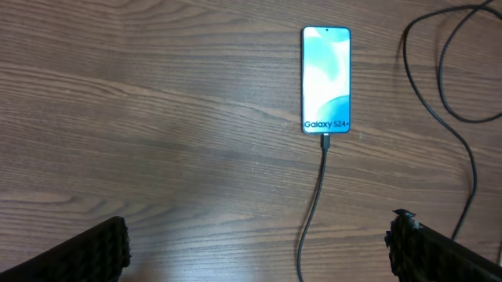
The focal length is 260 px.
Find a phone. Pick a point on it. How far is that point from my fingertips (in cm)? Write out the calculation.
Where the fingertips would meet: at (248, 231), depth ≈ 9.5 cm
Phone: at (325, 39), depth ≈ 37.3 cm
Ahead = object depth - fingertip depth = 37.3 - 9.5 = 27.8 cm
Right of the fingertips ≈ 10.9 cm
Down from the fingertips ≈ -18.4 cm
Straight-line distance = √(ahead² + right² + down²) = √(27.8² + 10.9² + (-18.4)²) = 35.1 cm
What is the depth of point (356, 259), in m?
0.415
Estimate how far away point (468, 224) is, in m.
0.444
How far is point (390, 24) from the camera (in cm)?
39.7
